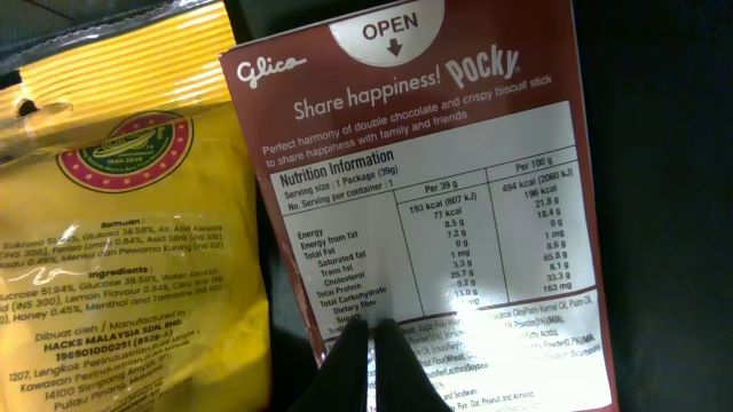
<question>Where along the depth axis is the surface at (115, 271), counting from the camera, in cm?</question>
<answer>8.3 cm</answer>
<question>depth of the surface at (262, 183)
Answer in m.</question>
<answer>0.087 m</answer>
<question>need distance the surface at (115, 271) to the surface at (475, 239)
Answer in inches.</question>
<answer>3.3 in</answer>
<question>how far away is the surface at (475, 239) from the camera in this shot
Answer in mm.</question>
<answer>89 mm</answer>
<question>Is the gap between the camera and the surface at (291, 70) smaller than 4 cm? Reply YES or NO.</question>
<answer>NO</answer>
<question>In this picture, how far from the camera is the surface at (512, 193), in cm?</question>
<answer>8.7 cm</answer>
